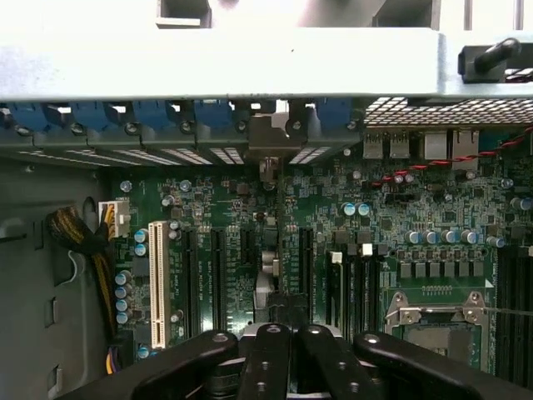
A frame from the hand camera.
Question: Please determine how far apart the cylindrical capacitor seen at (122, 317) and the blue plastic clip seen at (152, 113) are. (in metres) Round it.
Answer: That's roughly 0.17 metres.

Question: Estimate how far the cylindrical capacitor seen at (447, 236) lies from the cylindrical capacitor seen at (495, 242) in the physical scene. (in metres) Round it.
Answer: Estimated: 0.04 metres.

